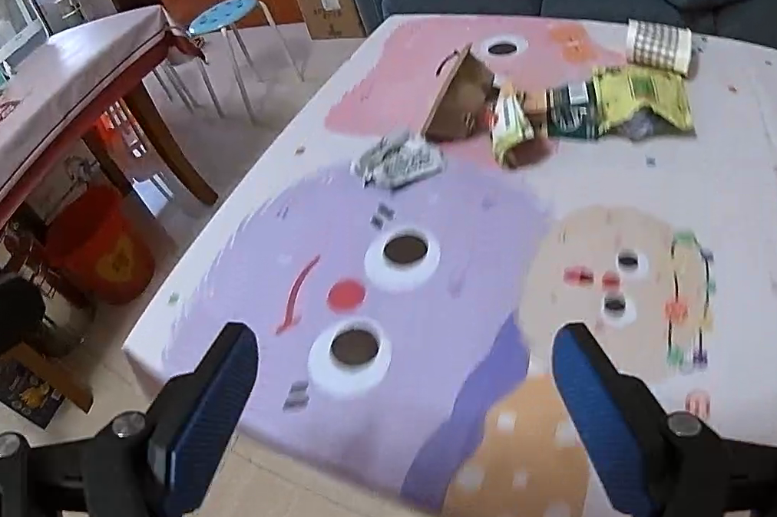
<question>To reach the red bucket seen at x=100, y=246 from the image centre, should the gripper move towards or away from the image's right edge?</question>
<answer>Away from.</answer>
<question>Which side edge, left or right, could the red bucket seen at x=100, y=246 reach only after the longer sideways trip?</question>
<answer>Right.</answer>
<question>Is the checkered roll's center x pixel coordinate less than the crumpled silver wrapper's?</question>
<answer>No.</answer>
<question>Suppose the robot spins its wrist half a turn around the camera's viewing axis. Would the crumpled silver wrapper then appear left or right of the checkered roll?</question>
<answer>Right.</answer>
